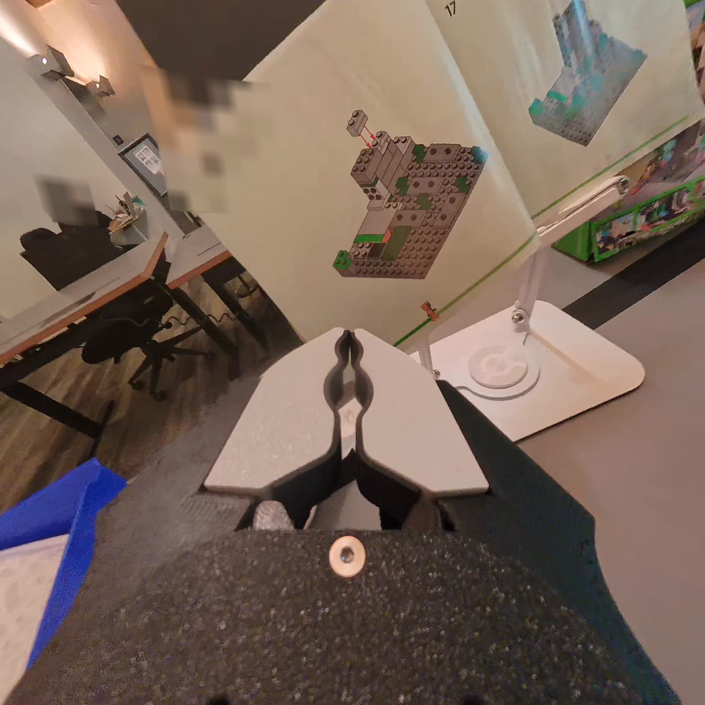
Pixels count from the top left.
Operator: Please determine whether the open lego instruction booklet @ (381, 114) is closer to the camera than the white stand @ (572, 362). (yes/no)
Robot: yes
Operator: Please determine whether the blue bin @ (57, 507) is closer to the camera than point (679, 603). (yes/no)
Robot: no
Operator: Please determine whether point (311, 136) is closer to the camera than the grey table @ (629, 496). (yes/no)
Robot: yes
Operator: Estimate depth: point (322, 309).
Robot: Roughly 19.8 centimeters from the viewpoint.
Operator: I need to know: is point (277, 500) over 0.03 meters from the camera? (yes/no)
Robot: yes
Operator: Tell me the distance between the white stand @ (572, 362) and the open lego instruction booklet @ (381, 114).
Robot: Somewhere around 30.8 centimeters.
